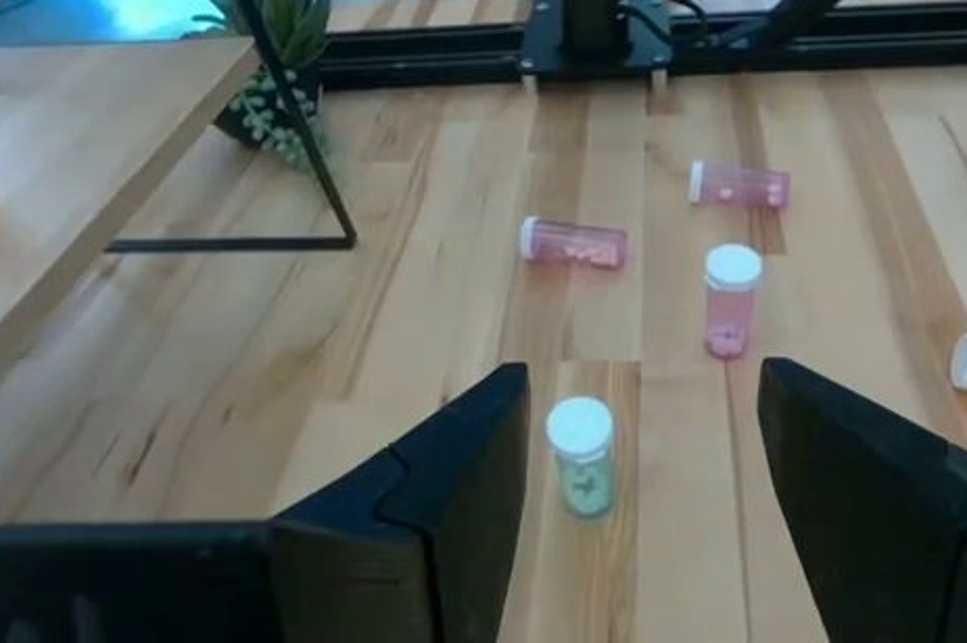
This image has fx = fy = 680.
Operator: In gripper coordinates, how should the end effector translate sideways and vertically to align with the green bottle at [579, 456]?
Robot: left by 11 mm / down by 101 mm
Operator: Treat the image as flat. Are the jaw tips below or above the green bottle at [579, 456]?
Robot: above
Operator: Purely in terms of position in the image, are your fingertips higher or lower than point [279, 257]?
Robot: lower
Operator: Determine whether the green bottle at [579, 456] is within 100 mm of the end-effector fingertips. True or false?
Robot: false
